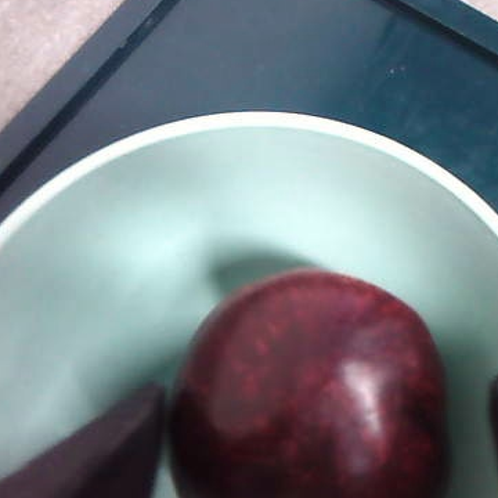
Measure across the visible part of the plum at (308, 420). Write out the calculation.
Actual size ~ 5.1 cm
Opposite edges: (169, 426), (444, 416)
Size in the image = sqrt((444 - 169)**2 + (426 - 416)**2) = 275 px
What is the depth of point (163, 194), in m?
0.151
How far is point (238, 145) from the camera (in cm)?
14.3
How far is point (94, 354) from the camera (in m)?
0.157
